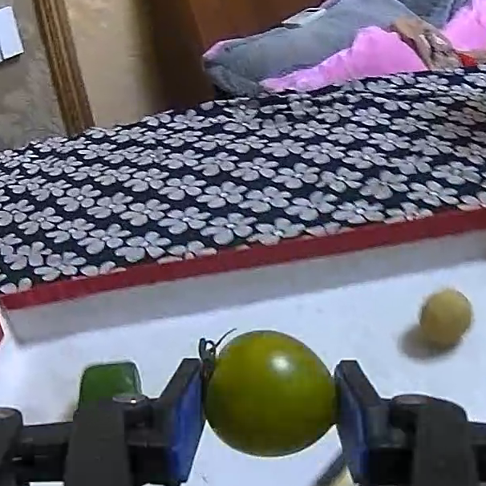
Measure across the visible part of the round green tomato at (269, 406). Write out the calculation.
Real size ~ 3.1 cm
Opposite edges: (266, 329), (272, 457)
Size in the image = sqrt((272 - 266)**2 + (457 - 329)**2) = 128 px
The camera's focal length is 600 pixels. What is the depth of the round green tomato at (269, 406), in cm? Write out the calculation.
Depth = focal length * real size / size in the image = 600 * 3.1 / 128 = 14.5 cm
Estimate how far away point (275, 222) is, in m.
0.42
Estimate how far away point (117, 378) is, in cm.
26.3
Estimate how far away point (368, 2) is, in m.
1.45
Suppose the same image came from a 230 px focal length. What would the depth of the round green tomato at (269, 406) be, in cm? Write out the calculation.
Depth = focal length * real size / size in the image = 230 * 3.1 / 128 = 5.6 cm
